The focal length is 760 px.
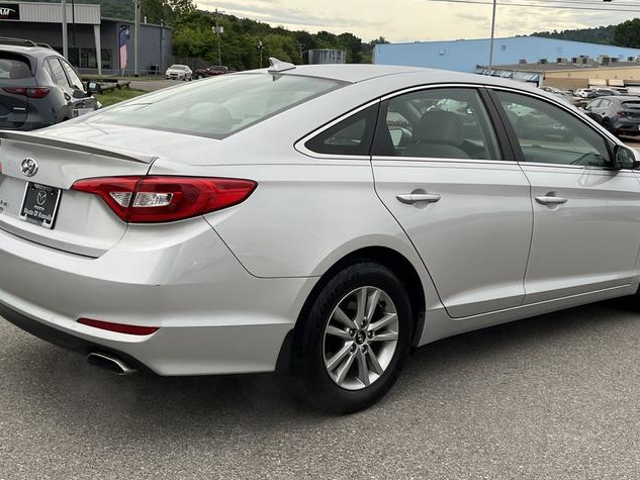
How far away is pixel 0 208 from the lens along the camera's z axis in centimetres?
362

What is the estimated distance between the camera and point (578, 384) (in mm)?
4039

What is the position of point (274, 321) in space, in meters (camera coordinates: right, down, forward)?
(-0.19, 0.34, 3.15)

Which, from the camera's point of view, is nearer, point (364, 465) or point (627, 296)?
point (364, 465)

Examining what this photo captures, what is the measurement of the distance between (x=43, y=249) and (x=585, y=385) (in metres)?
2.80

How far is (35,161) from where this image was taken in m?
3.38

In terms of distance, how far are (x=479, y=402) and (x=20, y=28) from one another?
276ft

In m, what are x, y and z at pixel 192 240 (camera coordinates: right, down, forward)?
(-0.49, 0.00, 2.94)

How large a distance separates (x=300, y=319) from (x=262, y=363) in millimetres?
247

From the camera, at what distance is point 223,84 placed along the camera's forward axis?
429 cm

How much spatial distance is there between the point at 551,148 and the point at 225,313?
2477 mm

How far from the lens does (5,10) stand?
75399 mm

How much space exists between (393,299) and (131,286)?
1.24 m

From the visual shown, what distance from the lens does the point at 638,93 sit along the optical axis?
63240 millimetres

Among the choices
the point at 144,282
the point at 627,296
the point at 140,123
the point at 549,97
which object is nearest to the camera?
the point at 144,282

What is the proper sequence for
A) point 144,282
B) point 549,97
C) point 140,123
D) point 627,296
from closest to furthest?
point 144,282 → point 140,123 → point 549,97 → point 627,296

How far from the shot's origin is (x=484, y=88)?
4.23m

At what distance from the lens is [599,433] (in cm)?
346

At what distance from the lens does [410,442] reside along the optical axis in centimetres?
333

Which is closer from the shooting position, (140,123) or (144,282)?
(144,282)

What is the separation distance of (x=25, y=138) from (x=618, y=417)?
3.06 meters

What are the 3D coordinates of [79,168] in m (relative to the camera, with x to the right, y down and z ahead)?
(-0.98, -0.29, 3.14)

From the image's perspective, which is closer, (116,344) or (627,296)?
(116,344)
